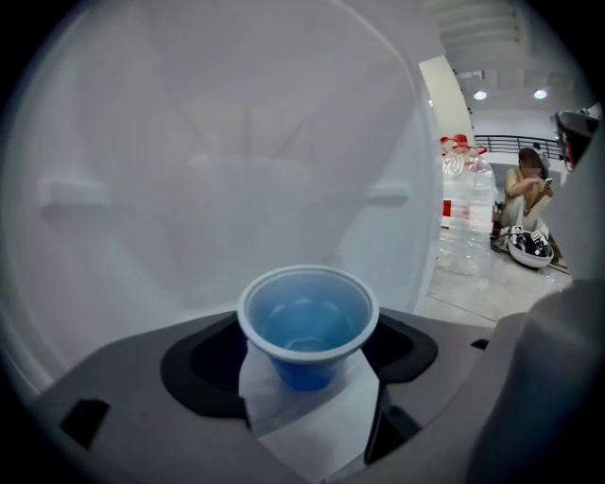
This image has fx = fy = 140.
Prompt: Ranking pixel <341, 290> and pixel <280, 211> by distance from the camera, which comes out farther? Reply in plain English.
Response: Of pixel <341, 290> and pixel <280, 211>, the one farther from the camera is pixel <280, 211>.

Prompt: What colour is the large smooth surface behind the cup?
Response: White or pale grey

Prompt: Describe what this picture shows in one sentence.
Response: A gripper is close to a small plastic cup in front of a large white surface, with clear plastic containers and a person sitting in the background on the right.

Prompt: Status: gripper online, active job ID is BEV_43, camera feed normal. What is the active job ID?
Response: The active job ID is BEV_43.

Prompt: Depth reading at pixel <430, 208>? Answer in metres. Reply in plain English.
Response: Looking through the camera, pixel <430, 208> is about 0.105 m away.

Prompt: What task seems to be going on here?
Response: The gripper seems to be picking up or holding a small cup.

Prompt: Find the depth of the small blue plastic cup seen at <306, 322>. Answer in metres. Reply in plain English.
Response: The depth at the small blue plastic cup seen at <306, 322> is 0.104 m.

